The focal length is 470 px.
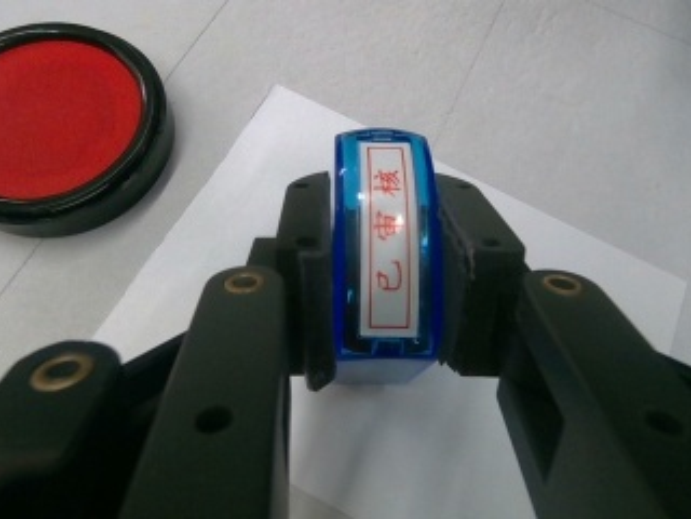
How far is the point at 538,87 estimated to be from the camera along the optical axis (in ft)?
0.551

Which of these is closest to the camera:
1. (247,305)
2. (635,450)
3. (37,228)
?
(635,450)

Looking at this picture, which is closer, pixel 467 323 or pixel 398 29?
pixel 467 323

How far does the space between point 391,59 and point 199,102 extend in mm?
69

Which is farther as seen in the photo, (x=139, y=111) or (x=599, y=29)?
(x=599, y=29)

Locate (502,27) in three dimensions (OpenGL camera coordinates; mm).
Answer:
(59, 88, -176)

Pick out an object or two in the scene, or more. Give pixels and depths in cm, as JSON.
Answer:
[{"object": "blue stamp", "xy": [385, 254], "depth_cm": 8.6}]

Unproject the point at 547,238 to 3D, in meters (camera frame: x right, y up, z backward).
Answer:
(0.064, 0.007, -0.148)

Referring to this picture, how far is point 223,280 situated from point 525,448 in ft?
0.187

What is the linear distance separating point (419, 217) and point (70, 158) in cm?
10.5

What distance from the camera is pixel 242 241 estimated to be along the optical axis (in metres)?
0.141

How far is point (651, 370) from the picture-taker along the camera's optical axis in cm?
6.0

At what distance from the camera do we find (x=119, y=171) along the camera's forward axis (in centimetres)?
13.2

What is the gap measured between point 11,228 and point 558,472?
14.3cm

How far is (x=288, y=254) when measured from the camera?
83 mm

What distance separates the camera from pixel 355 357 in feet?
0.306

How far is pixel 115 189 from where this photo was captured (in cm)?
13.2

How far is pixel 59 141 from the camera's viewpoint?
13.5cm
